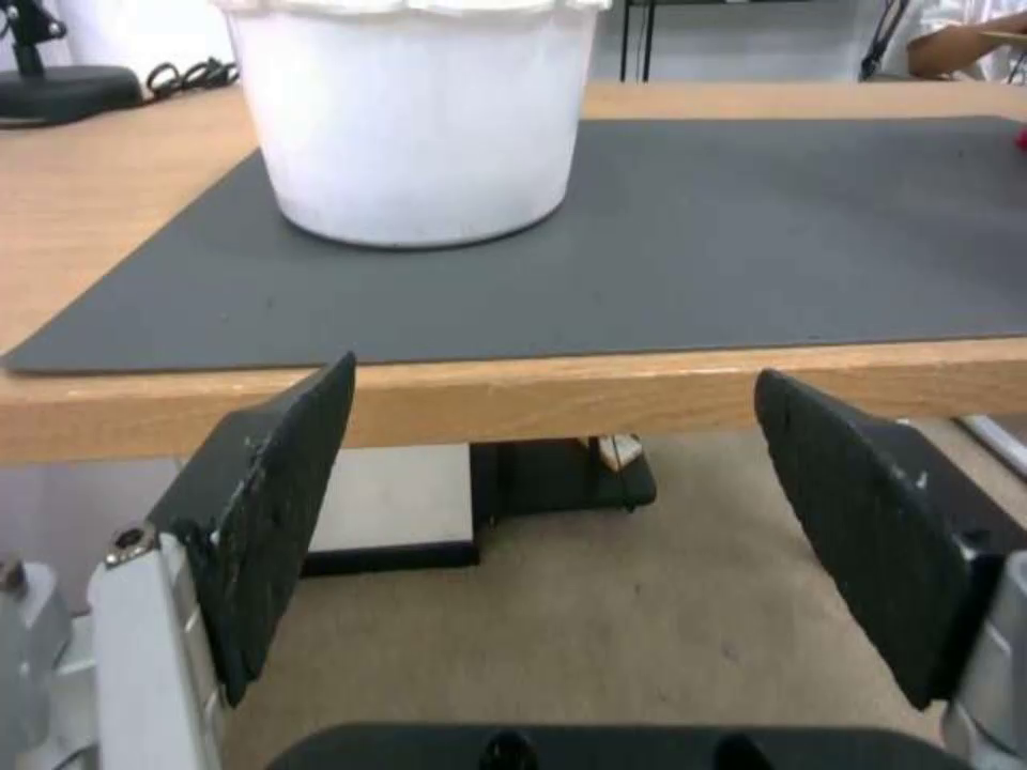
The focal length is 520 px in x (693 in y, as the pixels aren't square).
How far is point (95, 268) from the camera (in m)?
0.28
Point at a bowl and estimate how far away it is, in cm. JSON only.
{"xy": [412, 117], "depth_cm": 25.2}
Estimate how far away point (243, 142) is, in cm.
48.3
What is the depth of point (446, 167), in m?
0.27
